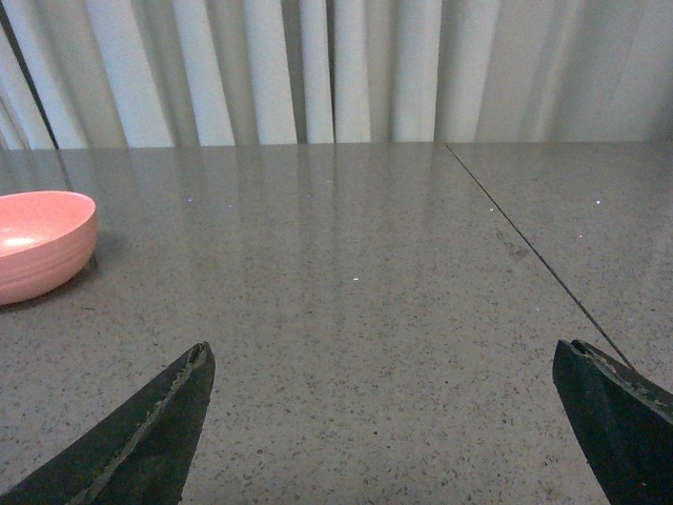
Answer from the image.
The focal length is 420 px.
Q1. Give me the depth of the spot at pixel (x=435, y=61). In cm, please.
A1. 65.9

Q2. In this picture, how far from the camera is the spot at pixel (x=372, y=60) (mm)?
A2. 665

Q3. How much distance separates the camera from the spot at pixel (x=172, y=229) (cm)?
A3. 43.3

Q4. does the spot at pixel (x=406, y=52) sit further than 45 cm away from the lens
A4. Yes

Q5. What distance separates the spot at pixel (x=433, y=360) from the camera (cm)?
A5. 26.6

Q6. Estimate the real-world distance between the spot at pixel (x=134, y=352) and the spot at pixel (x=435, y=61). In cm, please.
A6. 61.0

